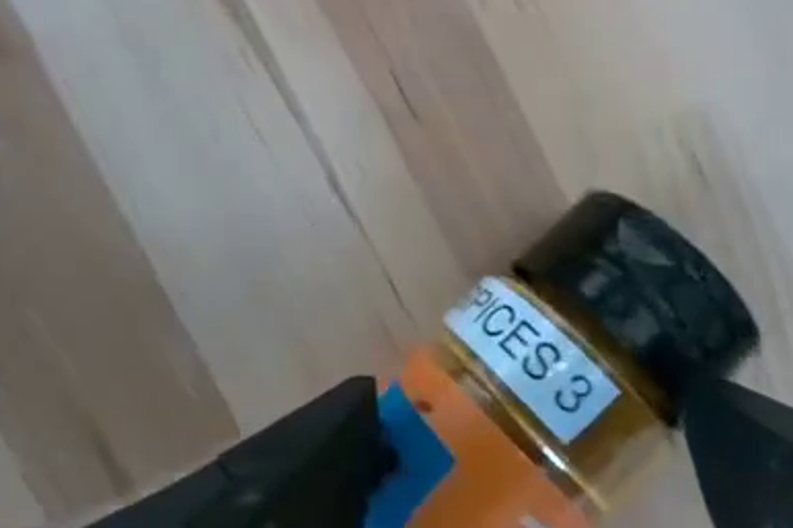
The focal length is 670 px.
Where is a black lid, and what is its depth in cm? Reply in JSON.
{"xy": [627, 274], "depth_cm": 10.4}
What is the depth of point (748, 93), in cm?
15.5
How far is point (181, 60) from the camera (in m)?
0.14
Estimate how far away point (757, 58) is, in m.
0.16
